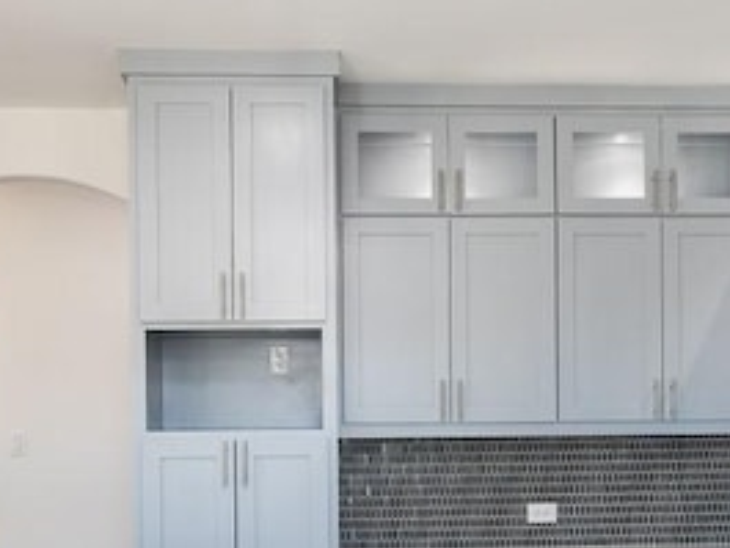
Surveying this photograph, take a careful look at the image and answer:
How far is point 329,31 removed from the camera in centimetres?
315

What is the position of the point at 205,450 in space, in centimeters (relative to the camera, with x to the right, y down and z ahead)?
(-55, 61, 310)

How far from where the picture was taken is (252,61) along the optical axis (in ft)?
10.8

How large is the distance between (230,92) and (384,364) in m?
1.13

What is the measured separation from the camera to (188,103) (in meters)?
3.28

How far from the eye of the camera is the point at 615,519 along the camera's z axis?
3.76 m

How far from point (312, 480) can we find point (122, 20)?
1.61 metres

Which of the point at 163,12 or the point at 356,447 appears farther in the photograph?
the point at 356,447

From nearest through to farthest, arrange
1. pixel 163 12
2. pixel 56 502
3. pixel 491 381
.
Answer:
1. pixel 163 12
2. pixel 491 381
3. pixel 56 502

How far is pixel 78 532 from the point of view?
4.64m

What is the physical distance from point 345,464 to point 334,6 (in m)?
1.79

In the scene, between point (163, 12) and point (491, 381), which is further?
point (491, 381)

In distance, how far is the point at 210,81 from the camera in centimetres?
329

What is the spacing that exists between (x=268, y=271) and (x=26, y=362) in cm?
220

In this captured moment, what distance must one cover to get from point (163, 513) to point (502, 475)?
4.77 ft

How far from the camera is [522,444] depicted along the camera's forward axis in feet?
12.4

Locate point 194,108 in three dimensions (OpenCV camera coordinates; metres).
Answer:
(-0.59, -0.56, 3.28)

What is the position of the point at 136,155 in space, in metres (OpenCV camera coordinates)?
(-0.79, -0.39, 3.24)

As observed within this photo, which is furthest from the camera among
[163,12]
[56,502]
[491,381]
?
[56,502]

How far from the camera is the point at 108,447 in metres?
4.73

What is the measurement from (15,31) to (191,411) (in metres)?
1.47

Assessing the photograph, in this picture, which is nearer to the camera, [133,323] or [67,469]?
[133,323]

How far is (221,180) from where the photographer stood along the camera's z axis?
10.7 feet
